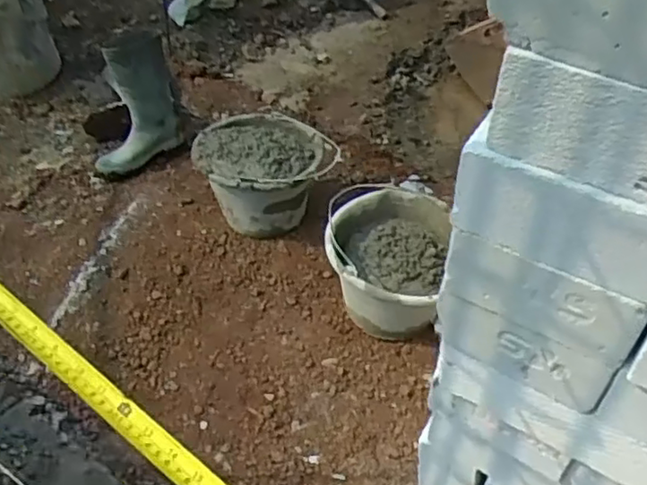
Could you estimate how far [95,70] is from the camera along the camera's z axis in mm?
2555

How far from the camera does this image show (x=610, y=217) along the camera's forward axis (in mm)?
562

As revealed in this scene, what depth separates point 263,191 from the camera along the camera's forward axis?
1.534m

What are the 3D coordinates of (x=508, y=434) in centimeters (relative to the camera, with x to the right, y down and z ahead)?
(25.0, 26.0, 90.1)

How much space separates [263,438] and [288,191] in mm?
558

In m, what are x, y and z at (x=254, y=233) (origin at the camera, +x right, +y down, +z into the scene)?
(-0.173, -0.023, 1.663)

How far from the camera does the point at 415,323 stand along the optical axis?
1387 millimetres

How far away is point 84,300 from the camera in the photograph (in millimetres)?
1579

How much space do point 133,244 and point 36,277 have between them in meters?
0.246

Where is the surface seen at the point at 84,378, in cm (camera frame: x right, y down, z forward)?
(-18.5, 10.5, 51.6)

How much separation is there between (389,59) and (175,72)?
33.48 inches

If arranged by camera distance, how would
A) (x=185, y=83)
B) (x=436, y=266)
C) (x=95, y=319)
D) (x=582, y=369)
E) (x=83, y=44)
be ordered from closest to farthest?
(x=582, y=369)
(x=436, y=266)
(x=95, y=319)
(x=185, y=83)
(x=83, y=44)

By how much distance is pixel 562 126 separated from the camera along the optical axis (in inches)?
21.33

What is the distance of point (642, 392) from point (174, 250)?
1242 mm

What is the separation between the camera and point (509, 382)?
78.4cm

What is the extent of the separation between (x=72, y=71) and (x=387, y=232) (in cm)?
166.9

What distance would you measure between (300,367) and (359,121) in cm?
117.6

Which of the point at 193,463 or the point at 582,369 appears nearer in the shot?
the point at 193,463

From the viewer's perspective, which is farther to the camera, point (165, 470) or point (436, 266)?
point (436, 266)

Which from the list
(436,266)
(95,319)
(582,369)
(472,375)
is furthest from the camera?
(95,319)

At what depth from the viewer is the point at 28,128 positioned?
2273 millimetres

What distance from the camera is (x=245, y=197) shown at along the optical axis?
5.108ft

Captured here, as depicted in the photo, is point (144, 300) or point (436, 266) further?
point (144, 300)
